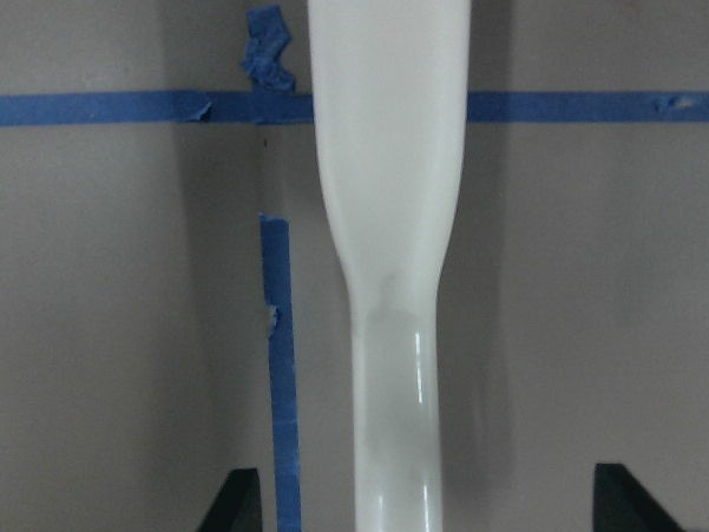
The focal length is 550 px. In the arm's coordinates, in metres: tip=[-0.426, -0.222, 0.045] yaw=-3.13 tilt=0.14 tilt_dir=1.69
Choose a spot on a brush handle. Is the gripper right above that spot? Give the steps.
Brush handle: at (396, 442)
Going straight down, the gripper lands at: (423, 481)
Gap right in the image ≈ -0.007 m
Gap up in the image ≈ 0.015 m
Image right, in the arm's axes = (cos(yaw), sin(yaw)) = (cos(-3.13), sin(-3.13)) = (-1.000, -0.012)
Image up, in the arm's axes = (-sin(yaw), cos(yaw)) = (0.012, -1.000)
Move = gap right × image right + gap up × image up = -0.007 × (-1.000, -0.012) + 0.015 × (0.012, -1.000) = (0.007, -0.015) m
New position = tip + move = (-0.426, -0.222) + (0.007, -0.015) = (-0.419, -0.237) m
Distance to move = √(0.007² + (-0.015)²) = 0.017 m
Lined up (within 0.02 m)? 0.017 < 0.02, so yes
